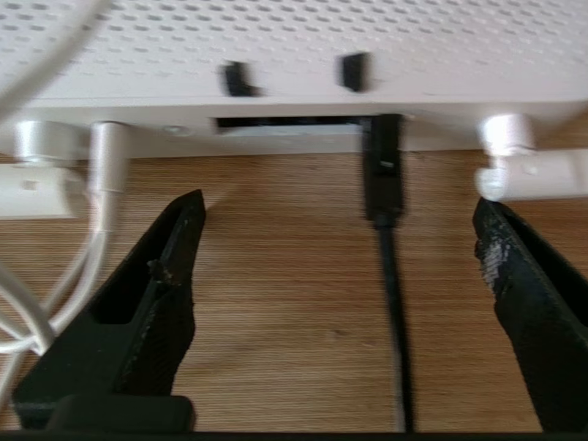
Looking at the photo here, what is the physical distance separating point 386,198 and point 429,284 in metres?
0.044

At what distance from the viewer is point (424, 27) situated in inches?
4.32

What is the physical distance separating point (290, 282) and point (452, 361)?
58mm

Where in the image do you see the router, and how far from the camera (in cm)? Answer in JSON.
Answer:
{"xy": [283, 49], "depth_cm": 10.7}

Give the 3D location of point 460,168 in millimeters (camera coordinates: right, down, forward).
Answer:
(61, -19, 141)

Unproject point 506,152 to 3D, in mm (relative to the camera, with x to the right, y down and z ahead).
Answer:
(64, -20, 116)

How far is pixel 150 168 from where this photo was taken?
13.5 cm

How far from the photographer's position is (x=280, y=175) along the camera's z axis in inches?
5.36

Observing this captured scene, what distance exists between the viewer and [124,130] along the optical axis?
114 millimetres

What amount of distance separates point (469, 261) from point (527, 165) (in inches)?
1.44

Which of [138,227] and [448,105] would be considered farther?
[138,227]

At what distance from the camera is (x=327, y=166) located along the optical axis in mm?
138

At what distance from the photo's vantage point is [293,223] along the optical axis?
0.435 ft

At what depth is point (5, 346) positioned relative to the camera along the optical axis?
0.385ft

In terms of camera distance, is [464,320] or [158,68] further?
[464,320]

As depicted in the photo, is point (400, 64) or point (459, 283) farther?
point (459, 283)

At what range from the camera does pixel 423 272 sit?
13.2cm

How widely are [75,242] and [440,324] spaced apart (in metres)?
0.120

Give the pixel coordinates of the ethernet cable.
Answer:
[393,293]
